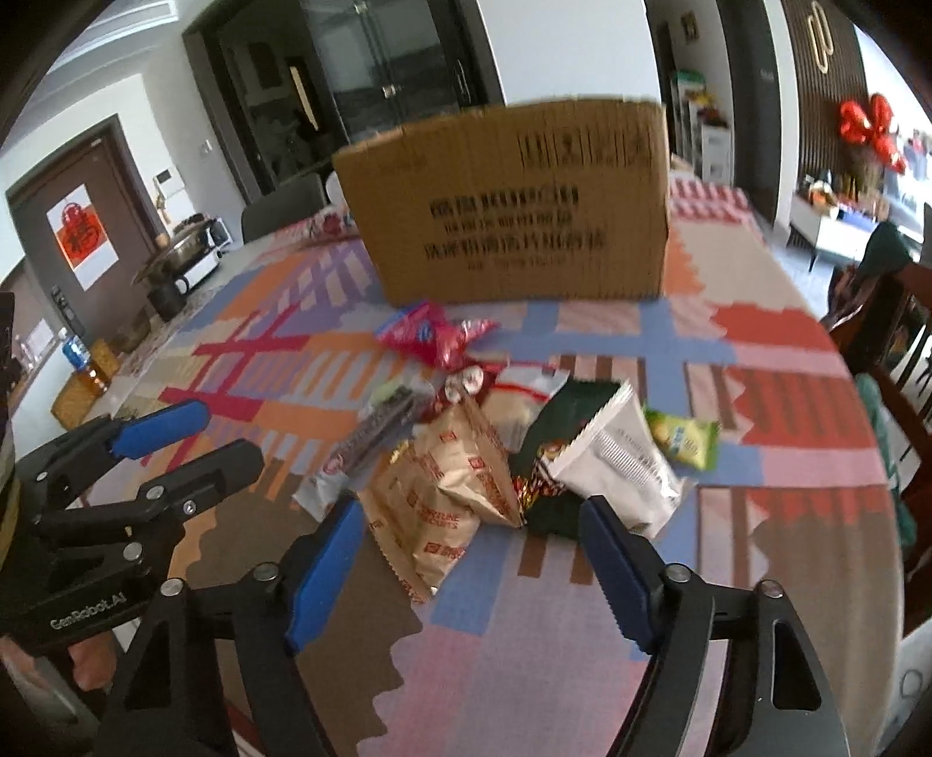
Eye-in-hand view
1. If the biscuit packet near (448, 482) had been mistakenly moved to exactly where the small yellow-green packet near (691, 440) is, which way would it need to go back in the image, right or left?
Left.
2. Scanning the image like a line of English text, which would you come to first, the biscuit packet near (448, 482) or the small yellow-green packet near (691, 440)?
The biscuit packet.
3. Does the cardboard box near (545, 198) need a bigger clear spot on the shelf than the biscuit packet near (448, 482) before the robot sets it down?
Yes.
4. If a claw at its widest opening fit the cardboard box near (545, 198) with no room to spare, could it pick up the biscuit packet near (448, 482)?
Yes.
